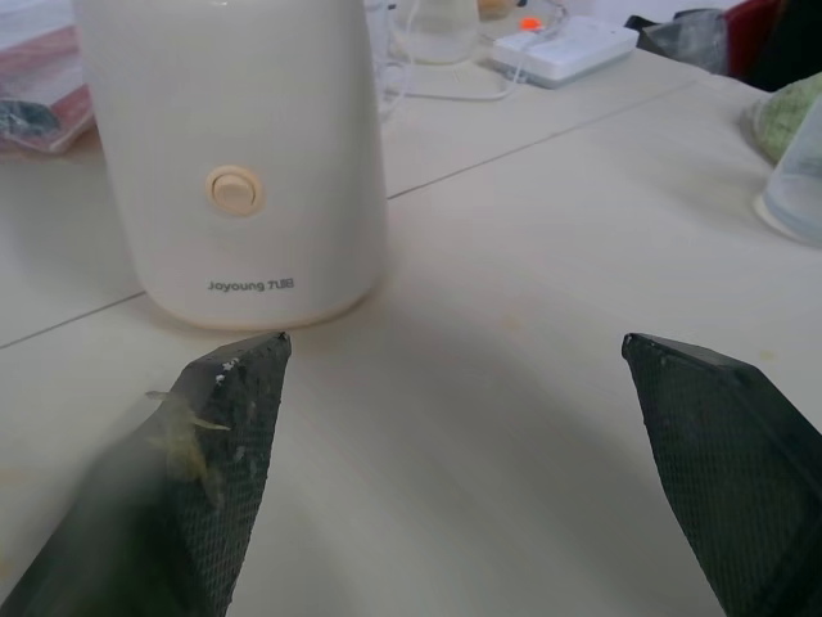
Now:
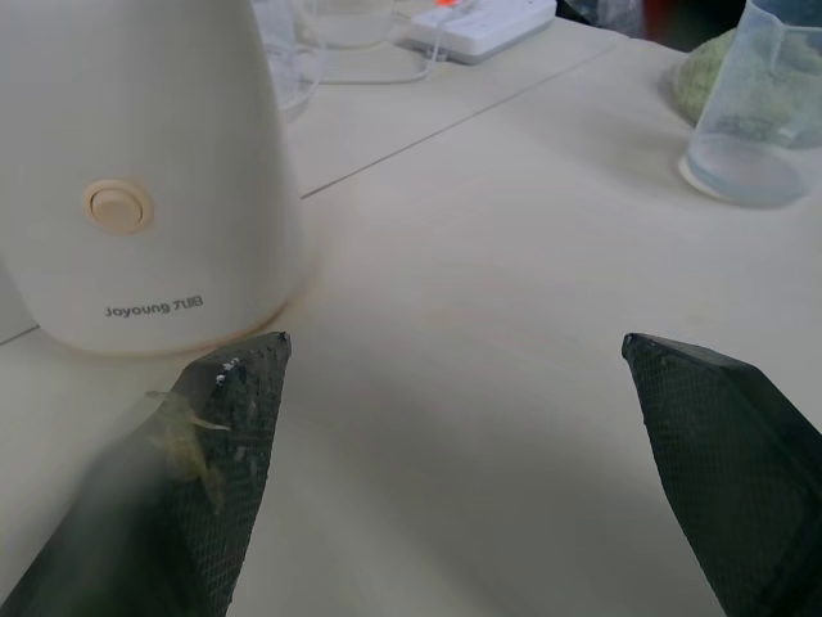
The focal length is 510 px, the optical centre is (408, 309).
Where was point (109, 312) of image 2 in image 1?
[212, 286]
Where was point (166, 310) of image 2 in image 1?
[261, 289]
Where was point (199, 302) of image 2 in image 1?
[291, 284]
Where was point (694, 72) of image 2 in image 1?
[777, 112]
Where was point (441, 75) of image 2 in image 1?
[520, 96]
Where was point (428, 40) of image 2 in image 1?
[510, 62]
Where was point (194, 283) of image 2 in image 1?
[289, 267]
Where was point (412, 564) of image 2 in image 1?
[472, 546]
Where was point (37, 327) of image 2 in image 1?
[144, 293]
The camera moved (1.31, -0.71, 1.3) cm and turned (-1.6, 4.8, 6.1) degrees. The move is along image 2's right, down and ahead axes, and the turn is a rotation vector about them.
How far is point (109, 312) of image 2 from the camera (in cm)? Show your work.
Match in image 1: (212, 286)
Lens distortion: small
Without the rotation = (212, 286) rotated by (1.6, -4.8, -6.1) degrees = (159, 295)
Disparity in x = 159 - 109 = 50 px
Pixels from centre = 159 - 408 = -249 px
Depth = (focal length × move right - pixels from centre × move ahead) / disparity = (510 × 1.31 - (-249) × 1.3) / 50 = (668.1 - (-323.7)) / 50 = 991.8 / 50 = 19.8 cm
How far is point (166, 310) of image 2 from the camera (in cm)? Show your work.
Match in image 1: (261, 289)
Lens distortion: small
Without the rotation = (261, 289) rotated by (1.6, -4.8, -6.1) degrees = (211, 292)
Disparity in x = 211 - 166 = 45 px
Pixels from centre = 211 - 408 = -197 px
Depth = (focal length × move right - pixels from centre × move ahead) / disparity = (510 × 1.31 - (-197) × 1.3) / 45 = (668.1 - (-256.1)) / 45 = 924.2 / 45 = 20.5 cm
